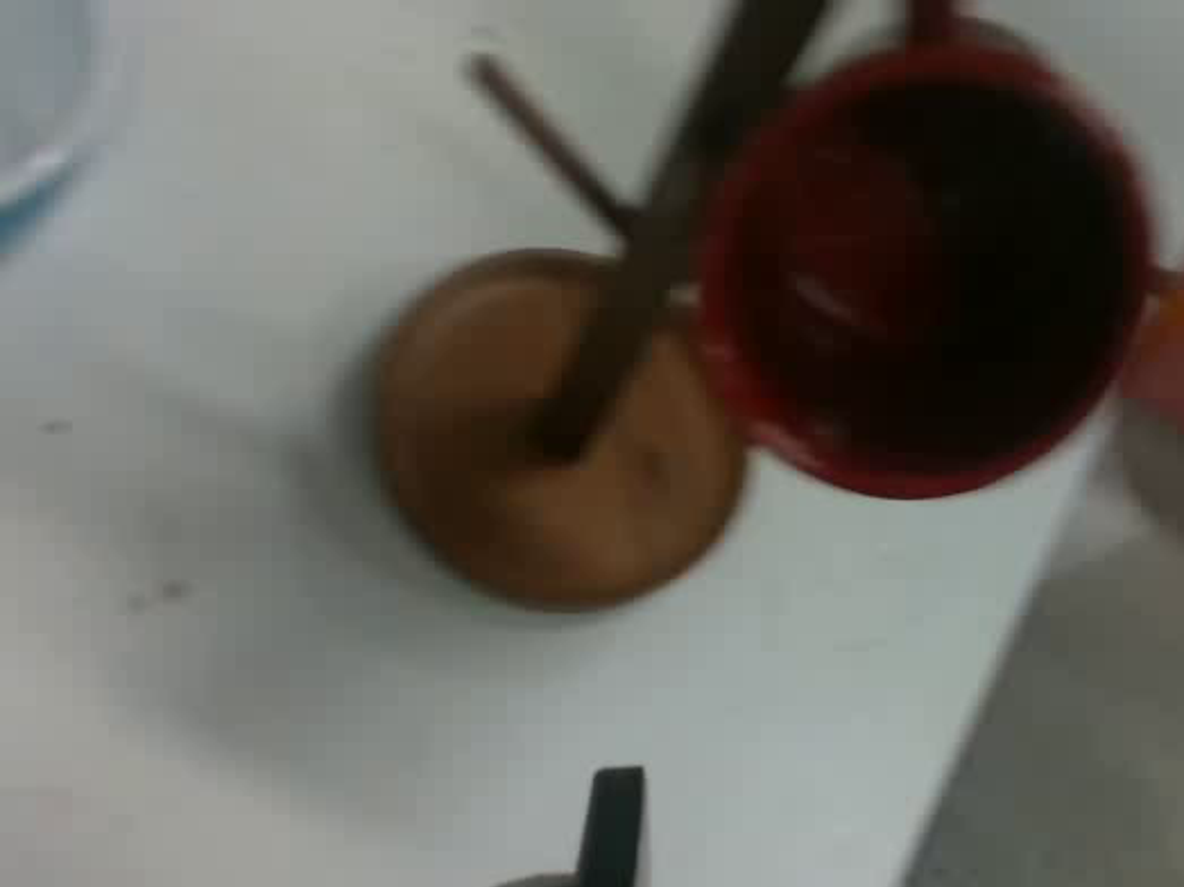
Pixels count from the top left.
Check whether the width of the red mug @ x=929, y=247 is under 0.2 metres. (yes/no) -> Yes
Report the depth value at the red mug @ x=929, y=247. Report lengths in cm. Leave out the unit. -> 35.5
